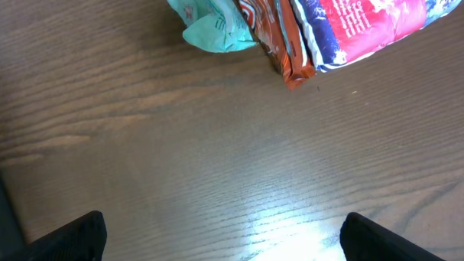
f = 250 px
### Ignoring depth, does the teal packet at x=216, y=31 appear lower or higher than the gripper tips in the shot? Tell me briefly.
The teal packet at x=216, y=31 is higher in the shot.

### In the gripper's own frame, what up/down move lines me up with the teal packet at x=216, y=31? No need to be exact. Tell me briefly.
Go 6 cm up.

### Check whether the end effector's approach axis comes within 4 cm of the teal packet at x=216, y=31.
no

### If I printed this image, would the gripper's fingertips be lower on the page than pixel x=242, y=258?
No.

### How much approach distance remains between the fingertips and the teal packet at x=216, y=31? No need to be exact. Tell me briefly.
That'd be 17 cm.

